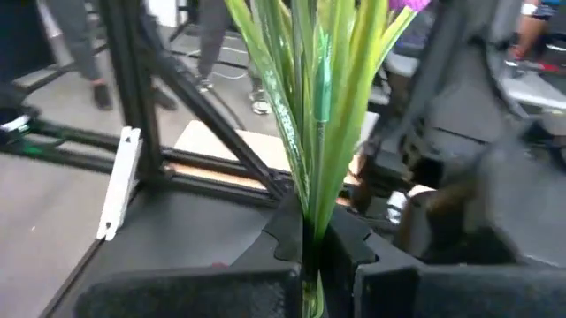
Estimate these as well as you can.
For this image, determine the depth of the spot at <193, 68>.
about 248.6 cm

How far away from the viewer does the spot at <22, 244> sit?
about 116.0 cm

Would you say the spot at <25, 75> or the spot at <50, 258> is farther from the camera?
the spot at <25, 75>

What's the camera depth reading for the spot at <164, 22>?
about 292.2 cm

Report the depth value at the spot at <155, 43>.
about 31.4 cm

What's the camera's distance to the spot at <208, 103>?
about 35.9 cm

